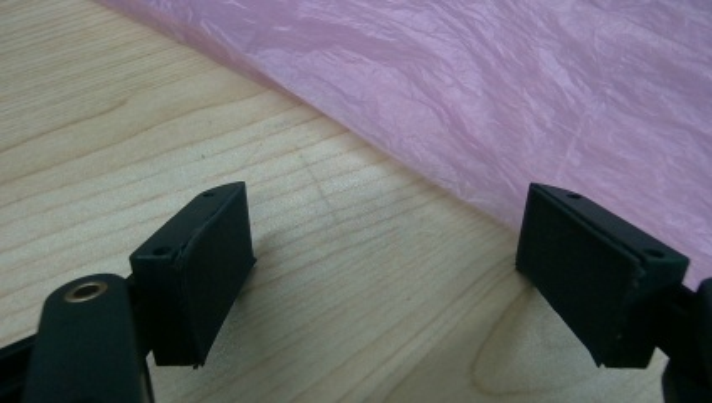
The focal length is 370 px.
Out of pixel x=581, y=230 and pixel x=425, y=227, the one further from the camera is pixel x=425, y=227.
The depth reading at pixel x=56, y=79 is 138 millimeters.
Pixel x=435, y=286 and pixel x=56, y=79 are 158 millimeters apart.
